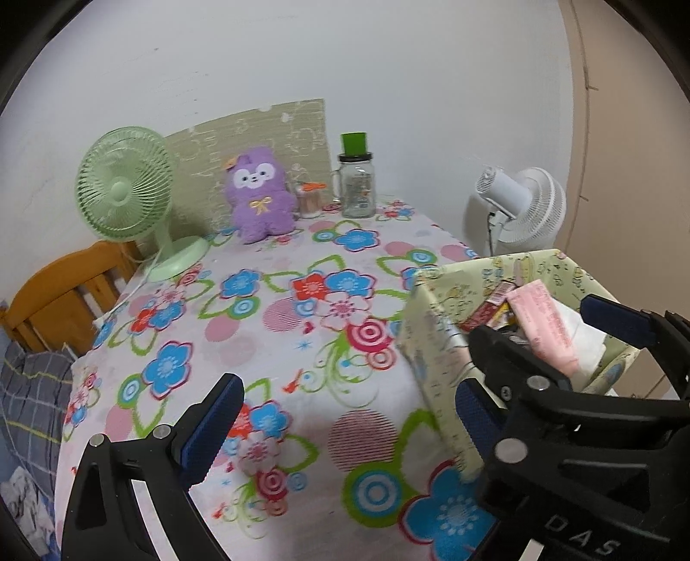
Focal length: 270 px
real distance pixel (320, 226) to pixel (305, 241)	7.0 centimeters
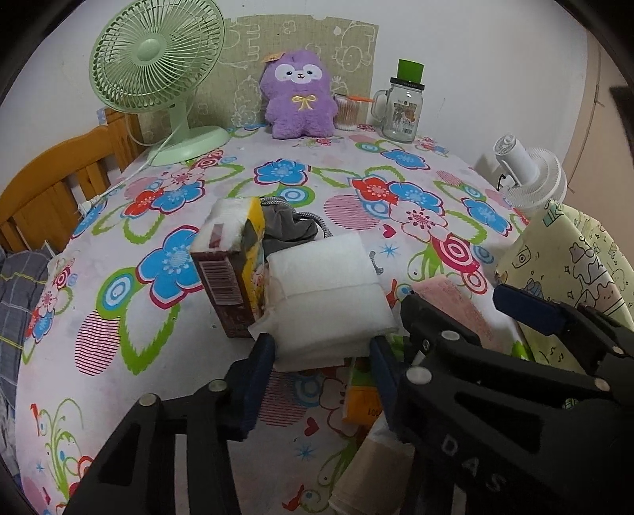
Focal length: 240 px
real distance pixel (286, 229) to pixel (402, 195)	17.7 centimeters
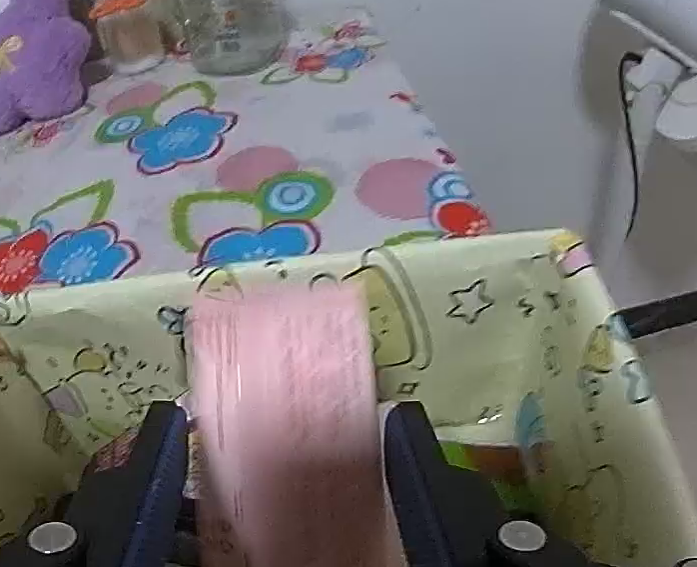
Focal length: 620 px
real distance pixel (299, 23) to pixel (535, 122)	34.9 centimeters
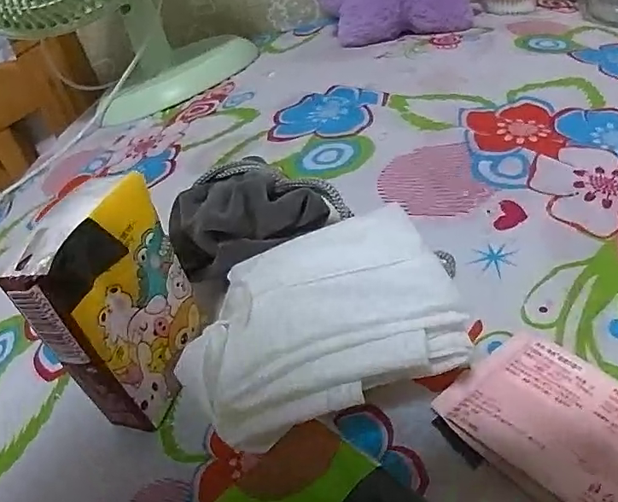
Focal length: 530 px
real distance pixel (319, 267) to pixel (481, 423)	6.5 centimeters
